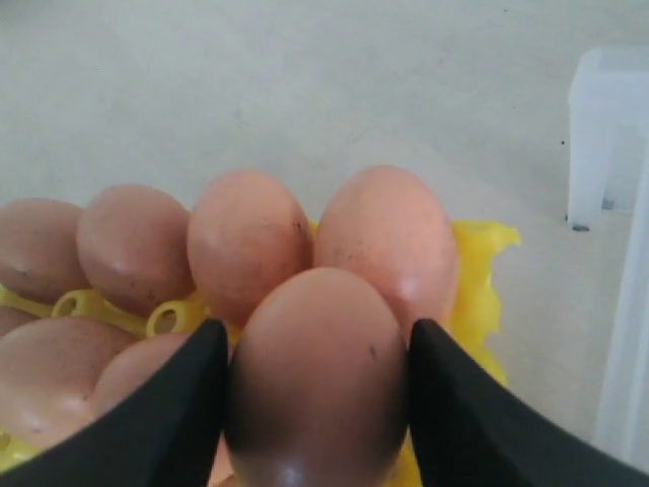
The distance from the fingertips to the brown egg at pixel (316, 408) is two centimetres.
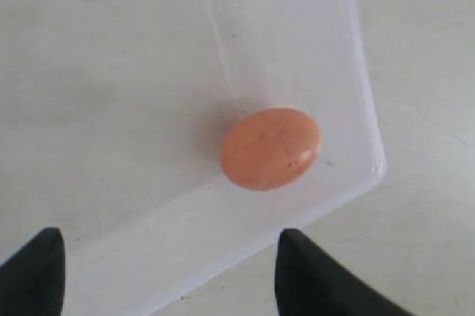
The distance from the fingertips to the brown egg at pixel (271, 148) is thirteen centimetres.
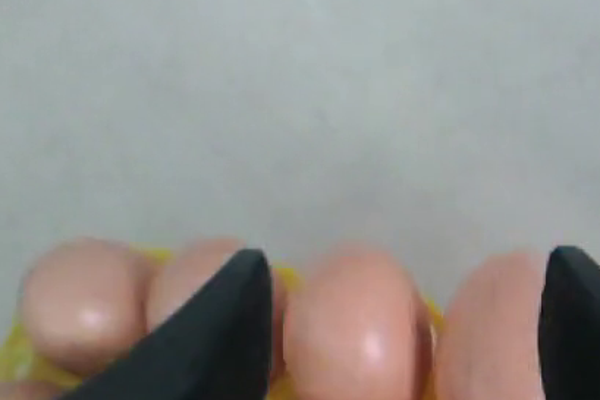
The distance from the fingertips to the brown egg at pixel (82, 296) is fifteen centimetres.
